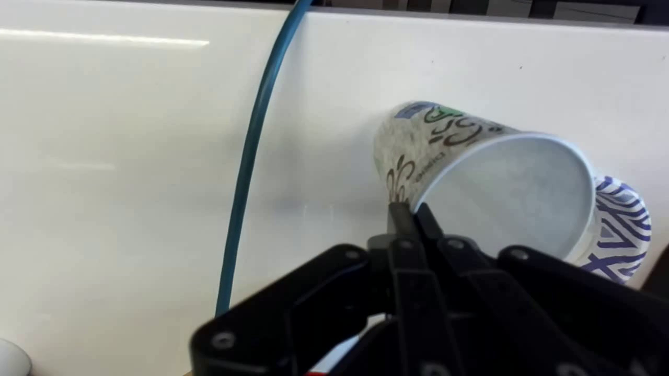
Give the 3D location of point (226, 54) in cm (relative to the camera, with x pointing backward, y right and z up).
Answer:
(-27.9, -8.0, 9.9)

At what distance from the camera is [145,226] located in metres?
0.348

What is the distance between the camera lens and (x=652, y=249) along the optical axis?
37.1 cm

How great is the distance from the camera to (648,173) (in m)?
0.331

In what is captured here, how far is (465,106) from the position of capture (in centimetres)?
30.1

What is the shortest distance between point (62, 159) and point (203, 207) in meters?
0.117

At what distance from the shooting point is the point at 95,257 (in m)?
0.363

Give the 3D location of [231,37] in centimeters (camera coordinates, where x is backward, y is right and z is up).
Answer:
(-27.4, -7.6, 10.9)

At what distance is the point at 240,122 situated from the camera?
0.304 meters

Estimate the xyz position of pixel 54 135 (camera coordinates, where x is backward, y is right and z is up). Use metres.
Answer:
(-0.306, -0.225, 0.043)

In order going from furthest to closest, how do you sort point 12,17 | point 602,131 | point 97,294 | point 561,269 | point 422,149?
point 97,294
point 602,131
point 12,17
point 422,149
point 561,269

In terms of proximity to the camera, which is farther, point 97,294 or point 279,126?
point 97,294

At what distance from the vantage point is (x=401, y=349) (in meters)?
0.074

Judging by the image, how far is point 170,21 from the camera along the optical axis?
0.269 metres

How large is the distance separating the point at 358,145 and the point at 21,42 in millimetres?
255

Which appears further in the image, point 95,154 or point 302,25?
point 95,154

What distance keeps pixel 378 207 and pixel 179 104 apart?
185 millimetres

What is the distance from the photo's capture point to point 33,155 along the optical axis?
1.028 ft

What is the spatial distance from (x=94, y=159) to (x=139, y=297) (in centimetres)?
15.3

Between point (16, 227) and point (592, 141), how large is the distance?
1.655ft

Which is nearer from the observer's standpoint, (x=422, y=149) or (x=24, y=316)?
(x=422, y=149)

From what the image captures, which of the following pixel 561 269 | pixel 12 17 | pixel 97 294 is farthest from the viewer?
pixel 97 294

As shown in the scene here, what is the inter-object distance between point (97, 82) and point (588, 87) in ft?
1.224
